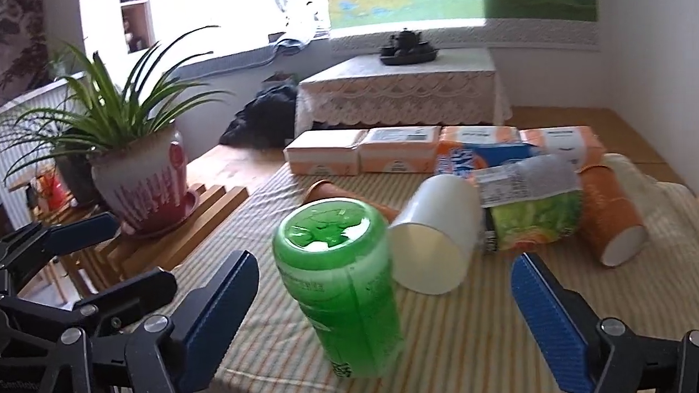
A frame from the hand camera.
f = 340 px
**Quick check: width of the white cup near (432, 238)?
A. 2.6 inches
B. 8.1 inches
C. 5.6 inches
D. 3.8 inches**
A. 2.6 inches

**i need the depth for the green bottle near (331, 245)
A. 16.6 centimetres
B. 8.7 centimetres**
A. 16.6 centimetres

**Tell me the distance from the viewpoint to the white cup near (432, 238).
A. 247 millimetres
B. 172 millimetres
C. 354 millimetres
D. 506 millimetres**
A. 247 millimetres

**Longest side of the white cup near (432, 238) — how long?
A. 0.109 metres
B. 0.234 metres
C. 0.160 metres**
A. 0.109 metres

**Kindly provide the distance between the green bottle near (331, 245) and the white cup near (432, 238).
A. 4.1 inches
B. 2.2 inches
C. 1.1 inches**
A. 4.1 inches

